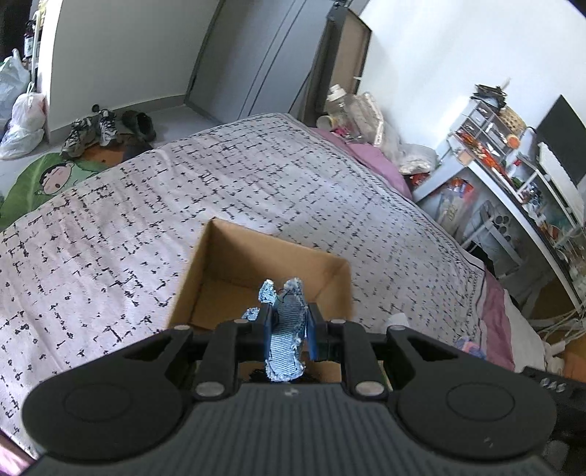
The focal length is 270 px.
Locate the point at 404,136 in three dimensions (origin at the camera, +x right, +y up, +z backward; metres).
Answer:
(0.485, 0.457, -1.021)

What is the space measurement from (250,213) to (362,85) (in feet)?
3.107

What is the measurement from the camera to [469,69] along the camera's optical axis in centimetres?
72.5

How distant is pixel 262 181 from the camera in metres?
0.478

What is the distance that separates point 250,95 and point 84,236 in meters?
1.254

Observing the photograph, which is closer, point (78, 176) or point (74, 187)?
point (74, 187)

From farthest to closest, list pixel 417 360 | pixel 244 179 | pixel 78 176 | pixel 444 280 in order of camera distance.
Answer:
1. pixel 78 176
2. pixel 444 280
3. pixel 244 179
4. pixel 417 360

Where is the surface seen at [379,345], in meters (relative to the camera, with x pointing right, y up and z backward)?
(0.032, -0.036, -0.089)

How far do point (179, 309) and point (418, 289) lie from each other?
0.404 meters

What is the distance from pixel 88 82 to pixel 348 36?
3.594 ft

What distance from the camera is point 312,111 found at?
81.3 centimetres

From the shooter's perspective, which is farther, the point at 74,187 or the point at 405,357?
the point at 74,187

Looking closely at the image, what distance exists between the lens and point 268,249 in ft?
0.894

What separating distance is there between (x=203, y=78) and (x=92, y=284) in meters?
1.506

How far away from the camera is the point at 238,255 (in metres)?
0.281

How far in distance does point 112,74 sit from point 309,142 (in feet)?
3.439

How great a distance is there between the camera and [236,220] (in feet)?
1.269

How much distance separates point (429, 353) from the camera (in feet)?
0.254

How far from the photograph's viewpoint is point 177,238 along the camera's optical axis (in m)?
0.330

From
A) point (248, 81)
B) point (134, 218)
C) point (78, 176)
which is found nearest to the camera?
point (134, 218)

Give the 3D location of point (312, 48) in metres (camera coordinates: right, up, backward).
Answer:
(0.100, 0.886, -0.999)

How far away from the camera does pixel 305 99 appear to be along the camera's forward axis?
774mm

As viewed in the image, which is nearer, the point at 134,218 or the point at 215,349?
the point at 215,349
